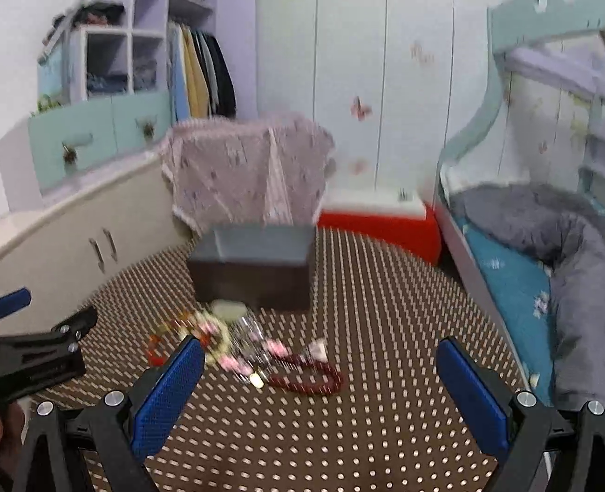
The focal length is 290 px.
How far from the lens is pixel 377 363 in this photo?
0.25m

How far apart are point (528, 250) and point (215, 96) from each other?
163.8cm

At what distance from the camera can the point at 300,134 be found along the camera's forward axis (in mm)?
1260

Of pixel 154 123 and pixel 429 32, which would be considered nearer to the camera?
pixel 154 123

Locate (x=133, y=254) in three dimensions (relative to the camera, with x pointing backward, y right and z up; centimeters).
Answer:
(-91.7, -61.6, -2.6)

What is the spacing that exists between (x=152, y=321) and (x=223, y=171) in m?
0.86

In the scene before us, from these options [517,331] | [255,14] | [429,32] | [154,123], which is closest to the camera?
[517,331]

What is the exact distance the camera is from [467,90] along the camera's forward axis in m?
1.28

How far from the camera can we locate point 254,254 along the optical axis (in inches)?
12.08

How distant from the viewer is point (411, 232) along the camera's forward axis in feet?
4.66

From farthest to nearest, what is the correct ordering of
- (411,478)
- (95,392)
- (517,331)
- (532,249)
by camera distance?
(532,249)
(517,331)
(95,392)
(411,478)

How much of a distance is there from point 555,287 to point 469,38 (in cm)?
141.8

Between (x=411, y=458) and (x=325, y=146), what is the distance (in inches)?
58.49

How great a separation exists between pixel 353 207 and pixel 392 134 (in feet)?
1.70

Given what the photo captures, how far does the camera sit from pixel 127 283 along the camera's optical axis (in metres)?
0.38

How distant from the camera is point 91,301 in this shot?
33.6 cm

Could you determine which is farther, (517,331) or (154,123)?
(154,123)

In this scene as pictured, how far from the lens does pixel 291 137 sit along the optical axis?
1.16 metres

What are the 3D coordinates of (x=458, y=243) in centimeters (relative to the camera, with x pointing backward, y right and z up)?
(-114.7, 69.3, 1.6)

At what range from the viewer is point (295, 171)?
3.982ft

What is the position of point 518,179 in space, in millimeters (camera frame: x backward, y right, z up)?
(-1401, 1348, 439)

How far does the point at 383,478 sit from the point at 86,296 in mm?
908

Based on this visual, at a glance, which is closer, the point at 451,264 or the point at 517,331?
the point at 517,331
